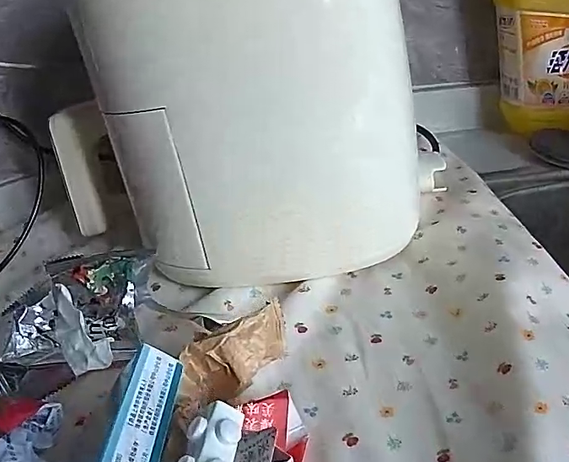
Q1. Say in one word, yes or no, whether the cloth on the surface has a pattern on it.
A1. Yes

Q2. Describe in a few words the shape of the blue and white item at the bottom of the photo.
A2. A long, narrow rectangular box

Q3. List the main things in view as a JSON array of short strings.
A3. ["large cream appliance", "flowered cloth", "yellow bottle", "blue and white box", "crumpled brown wrapper", "silver foil wrapper", "red packet with white writing", "white blister pack", "black cable"]

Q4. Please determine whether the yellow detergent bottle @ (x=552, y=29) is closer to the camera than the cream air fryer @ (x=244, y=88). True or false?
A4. False.

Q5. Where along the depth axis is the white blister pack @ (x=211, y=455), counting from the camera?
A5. 6.8 inches.

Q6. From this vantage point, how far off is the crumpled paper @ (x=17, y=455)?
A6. 7.6 inches.

